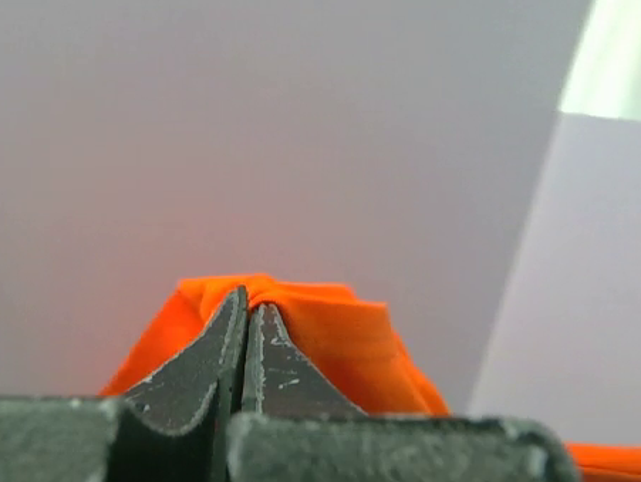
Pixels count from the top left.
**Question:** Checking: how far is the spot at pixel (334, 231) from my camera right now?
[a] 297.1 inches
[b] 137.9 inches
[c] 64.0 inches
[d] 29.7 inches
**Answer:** [d] 29.7 inches

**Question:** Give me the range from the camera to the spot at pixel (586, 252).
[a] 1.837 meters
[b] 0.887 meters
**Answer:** [b] 0.887 meters

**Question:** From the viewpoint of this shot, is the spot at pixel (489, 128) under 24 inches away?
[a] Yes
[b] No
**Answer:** [b] No

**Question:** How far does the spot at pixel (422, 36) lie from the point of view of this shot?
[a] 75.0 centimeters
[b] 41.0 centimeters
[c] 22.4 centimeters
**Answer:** [a] 75.0 centimeters

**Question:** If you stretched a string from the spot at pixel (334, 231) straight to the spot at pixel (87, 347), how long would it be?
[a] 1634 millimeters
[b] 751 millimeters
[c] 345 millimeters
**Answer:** [c] 345 millimeters

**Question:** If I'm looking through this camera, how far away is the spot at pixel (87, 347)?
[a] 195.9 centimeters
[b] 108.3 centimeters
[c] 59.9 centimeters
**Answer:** [c] 59.9 centimeters

